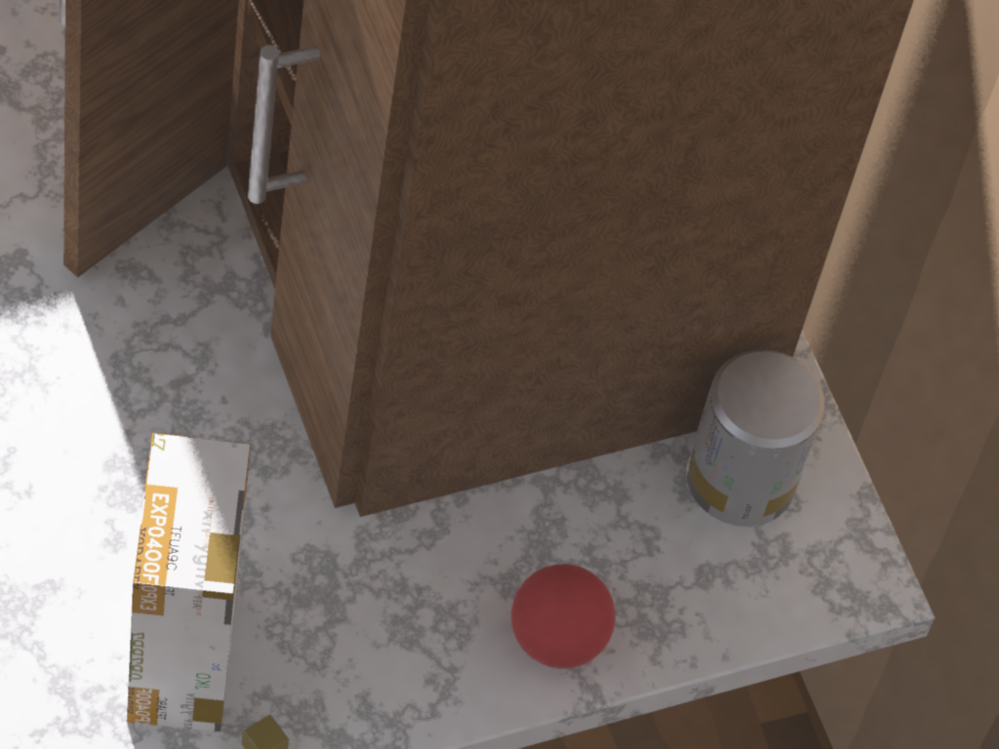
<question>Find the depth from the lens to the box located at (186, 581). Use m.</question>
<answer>2.03</answer>
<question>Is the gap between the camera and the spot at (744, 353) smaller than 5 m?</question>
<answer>Yes.</answer>
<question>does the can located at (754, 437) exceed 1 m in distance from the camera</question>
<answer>Yes.</answer>
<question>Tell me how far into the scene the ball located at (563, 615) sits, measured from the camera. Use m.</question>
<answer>2.18</answer>
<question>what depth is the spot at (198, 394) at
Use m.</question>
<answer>2.31</answer>
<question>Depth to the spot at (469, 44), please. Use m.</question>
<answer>1.86</answer>
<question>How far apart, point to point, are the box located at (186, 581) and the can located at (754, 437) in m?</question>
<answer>0.40</answer>
